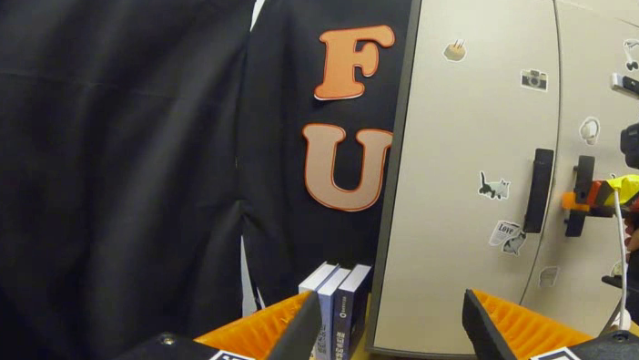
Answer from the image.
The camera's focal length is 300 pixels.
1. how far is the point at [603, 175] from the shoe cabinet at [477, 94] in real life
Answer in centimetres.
27.7 cm
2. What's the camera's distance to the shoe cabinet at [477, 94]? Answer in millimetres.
382 mm
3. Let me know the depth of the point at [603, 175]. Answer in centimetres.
30.6 cm
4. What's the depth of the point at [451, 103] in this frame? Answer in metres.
0.398 m
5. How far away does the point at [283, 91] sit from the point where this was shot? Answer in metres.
1.049 m
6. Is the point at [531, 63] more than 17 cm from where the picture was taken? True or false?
true
